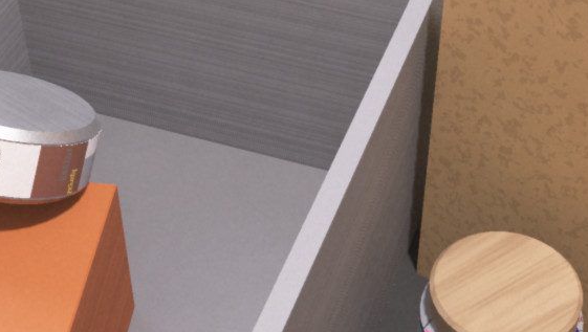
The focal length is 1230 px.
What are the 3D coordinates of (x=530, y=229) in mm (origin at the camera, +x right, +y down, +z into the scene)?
(114, 31, 588)

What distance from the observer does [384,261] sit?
1.982ft

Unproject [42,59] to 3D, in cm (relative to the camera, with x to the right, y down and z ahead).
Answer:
(-15.1, -6.4, 73.5)

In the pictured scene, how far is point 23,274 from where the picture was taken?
54.0 cm

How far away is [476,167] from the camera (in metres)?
0.585

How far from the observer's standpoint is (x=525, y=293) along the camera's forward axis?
1.737 feet

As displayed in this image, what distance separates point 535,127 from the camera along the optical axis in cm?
54.6

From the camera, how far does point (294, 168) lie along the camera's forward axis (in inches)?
28.23

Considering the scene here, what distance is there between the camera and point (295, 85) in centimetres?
67.8

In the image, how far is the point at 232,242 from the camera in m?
0.676

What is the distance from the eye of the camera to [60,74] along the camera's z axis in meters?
0.739
